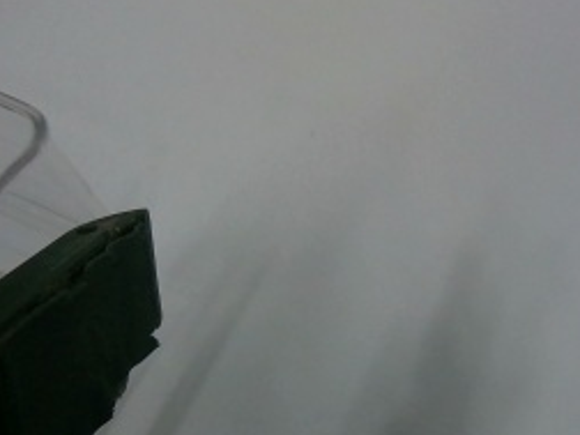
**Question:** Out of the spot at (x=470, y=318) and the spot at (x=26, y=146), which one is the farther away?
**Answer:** the spot at (x=26, y=146)

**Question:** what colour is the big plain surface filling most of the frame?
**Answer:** It's a pale grey or off-white.

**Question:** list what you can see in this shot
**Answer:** A dark piece with a ragged edge at lower left, part of a clear item with a rounded rim at the left edge, and a plain surface with soft shadows.

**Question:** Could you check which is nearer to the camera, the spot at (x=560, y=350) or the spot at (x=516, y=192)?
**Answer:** the spot at (x=560, y=350)

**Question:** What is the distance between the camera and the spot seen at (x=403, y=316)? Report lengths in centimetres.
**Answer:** about 17.6 cm

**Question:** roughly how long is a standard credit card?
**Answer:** A standard credit card is about 85.6 mm long.

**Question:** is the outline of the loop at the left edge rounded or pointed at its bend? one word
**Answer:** Rounded

